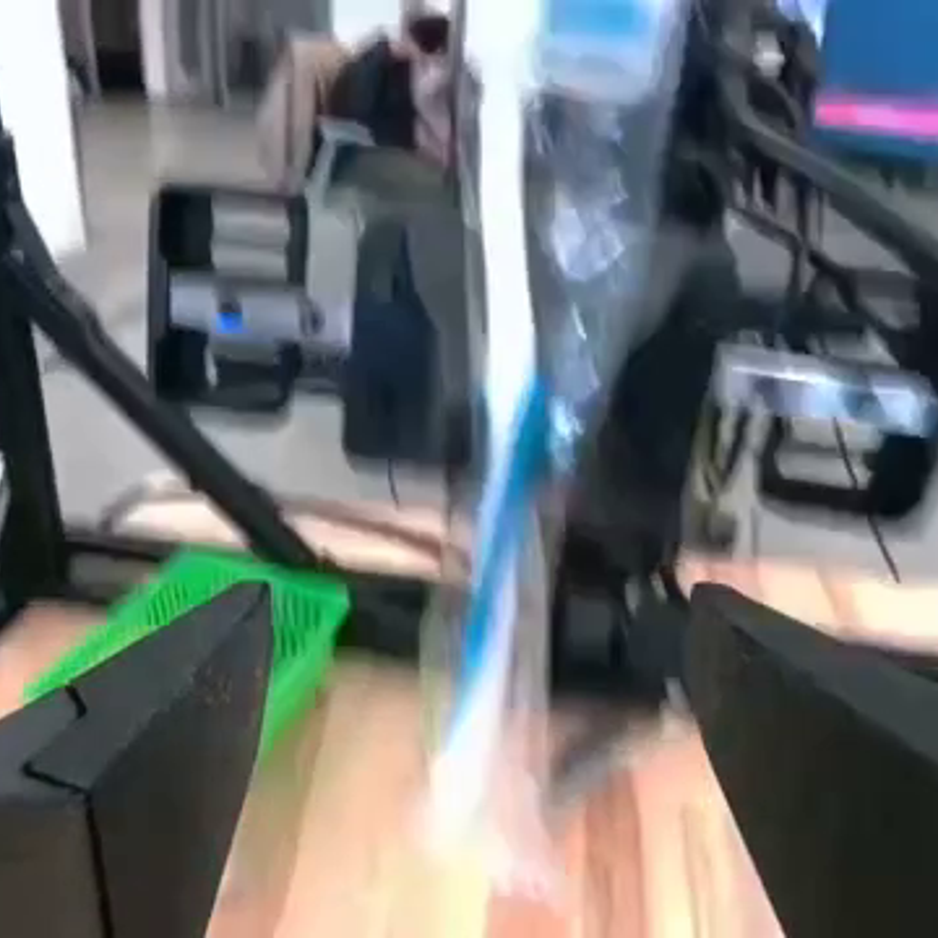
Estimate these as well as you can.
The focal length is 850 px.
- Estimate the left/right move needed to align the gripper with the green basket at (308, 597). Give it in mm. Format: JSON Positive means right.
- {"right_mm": -65}
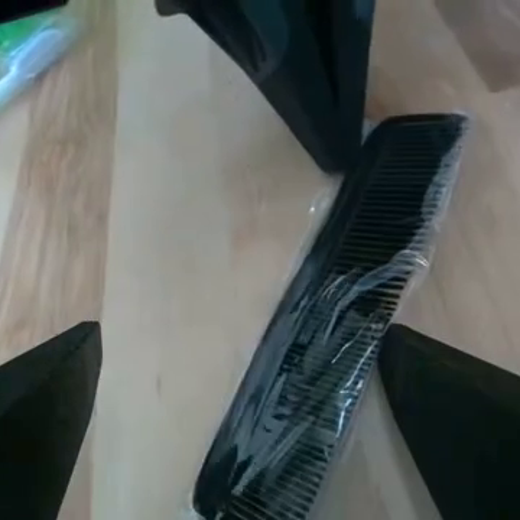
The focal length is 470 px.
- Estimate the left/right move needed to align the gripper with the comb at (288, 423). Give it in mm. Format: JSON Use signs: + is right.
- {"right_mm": 11}
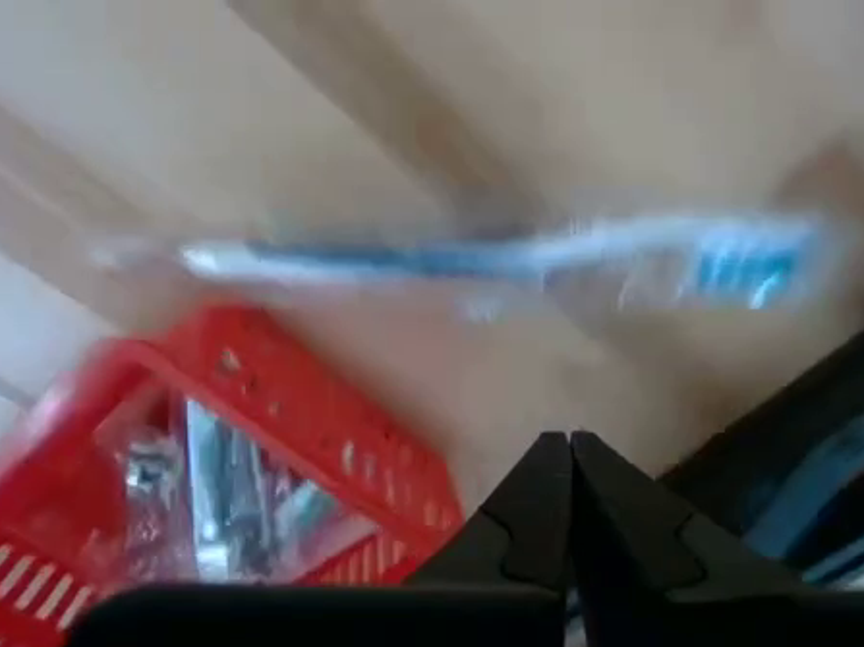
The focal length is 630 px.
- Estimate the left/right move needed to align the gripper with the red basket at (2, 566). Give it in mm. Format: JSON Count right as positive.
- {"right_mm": -161}
